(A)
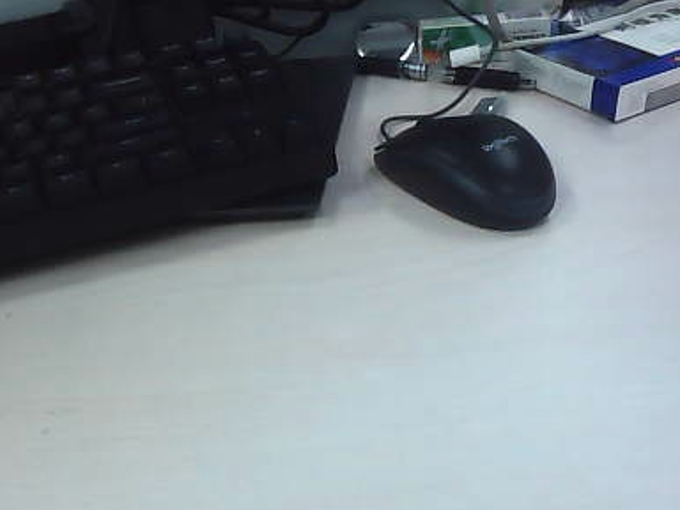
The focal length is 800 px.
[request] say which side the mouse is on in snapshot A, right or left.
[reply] right
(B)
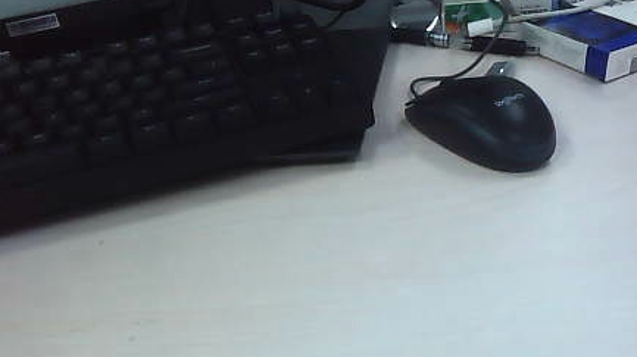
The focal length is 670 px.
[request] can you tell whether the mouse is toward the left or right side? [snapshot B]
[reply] right
